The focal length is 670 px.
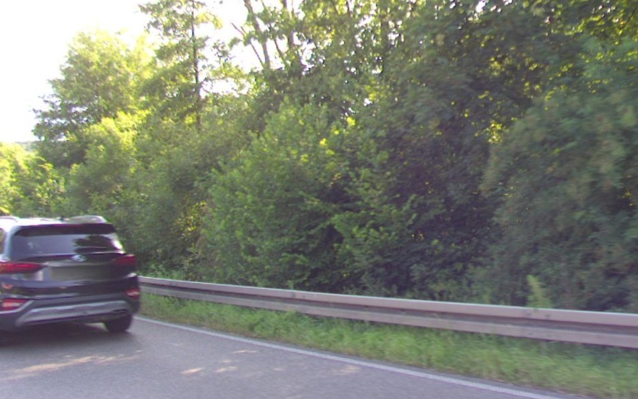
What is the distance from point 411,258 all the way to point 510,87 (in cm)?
315

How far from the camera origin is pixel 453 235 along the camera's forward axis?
12806mm

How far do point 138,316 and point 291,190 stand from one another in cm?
441

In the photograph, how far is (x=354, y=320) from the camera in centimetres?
848

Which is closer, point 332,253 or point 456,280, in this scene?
point 456,280

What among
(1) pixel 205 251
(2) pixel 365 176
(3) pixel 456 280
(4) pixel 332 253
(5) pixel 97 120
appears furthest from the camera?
(5) pixel 97 120

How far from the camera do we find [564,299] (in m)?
8.30

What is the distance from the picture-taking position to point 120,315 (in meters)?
7.95

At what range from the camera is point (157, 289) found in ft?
27.3

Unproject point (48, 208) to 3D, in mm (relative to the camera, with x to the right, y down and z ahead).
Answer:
(-11596, 450, 31847)

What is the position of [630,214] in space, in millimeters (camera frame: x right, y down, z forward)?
(3623, 164, 7366)

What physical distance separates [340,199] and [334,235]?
3.65 feet

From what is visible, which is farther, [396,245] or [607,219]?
[396,245]

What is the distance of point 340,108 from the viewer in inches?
634

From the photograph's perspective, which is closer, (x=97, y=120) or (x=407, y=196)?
(x=407, y=196)

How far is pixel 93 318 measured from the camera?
7.86m

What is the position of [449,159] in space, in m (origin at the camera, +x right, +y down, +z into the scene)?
(2.42, -0.73, 12.20)

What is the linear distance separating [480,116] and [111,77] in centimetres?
3501

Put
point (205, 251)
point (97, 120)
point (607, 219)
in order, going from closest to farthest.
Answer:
point (607, 219) → point (205, 251) → point (97, 120)

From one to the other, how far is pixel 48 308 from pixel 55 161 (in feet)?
110

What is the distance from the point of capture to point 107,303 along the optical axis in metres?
8.01

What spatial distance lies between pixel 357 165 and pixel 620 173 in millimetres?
6157

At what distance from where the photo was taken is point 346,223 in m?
11.4
